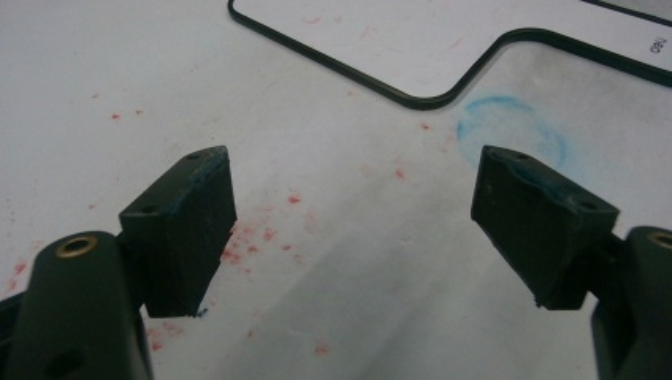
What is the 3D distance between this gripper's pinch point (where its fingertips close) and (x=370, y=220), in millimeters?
34

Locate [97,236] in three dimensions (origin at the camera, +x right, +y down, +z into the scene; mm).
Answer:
(-51, 10, 74)

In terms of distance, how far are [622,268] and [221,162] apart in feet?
0.320

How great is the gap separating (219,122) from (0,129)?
0.118m

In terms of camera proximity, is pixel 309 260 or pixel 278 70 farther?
pixel 278 70

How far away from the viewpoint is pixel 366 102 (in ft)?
0.556

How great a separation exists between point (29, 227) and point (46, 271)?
113mm

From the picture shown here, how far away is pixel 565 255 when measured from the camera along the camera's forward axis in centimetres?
7.5

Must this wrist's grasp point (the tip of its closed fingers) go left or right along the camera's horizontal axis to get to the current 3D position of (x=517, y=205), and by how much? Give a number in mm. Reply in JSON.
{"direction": "right", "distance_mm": 42}

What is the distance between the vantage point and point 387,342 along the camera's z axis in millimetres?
113

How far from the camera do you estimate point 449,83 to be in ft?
0.548

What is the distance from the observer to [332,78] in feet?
0.591

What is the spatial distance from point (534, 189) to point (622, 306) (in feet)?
0.094

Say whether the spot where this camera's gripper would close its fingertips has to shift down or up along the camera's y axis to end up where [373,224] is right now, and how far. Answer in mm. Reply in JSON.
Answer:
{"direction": "down", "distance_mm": 18}

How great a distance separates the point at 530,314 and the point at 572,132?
0.086 meters

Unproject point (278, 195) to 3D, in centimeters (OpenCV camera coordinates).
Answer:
(-2.4, 0.2, 14.5)

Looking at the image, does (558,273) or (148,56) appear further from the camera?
(148,56)

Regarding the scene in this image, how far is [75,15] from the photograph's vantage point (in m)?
0.232

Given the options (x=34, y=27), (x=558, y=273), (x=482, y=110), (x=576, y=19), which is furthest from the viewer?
(x=34, y=27)

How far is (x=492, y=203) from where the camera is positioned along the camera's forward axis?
97 millimetres

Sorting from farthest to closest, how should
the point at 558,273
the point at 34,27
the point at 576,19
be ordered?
the point at 34,27 → the point at 576,19 → the point at 558,273

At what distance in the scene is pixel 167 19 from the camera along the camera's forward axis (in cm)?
22.1

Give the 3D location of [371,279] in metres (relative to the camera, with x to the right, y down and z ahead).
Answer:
(0.013, 0.032, 0.124)

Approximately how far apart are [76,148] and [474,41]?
8.25 inches

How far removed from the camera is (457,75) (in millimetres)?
169

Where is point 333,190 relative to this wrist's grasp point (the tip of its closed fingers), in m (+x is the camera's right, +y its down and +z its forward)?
(-0.006, 0.005, 0.037)
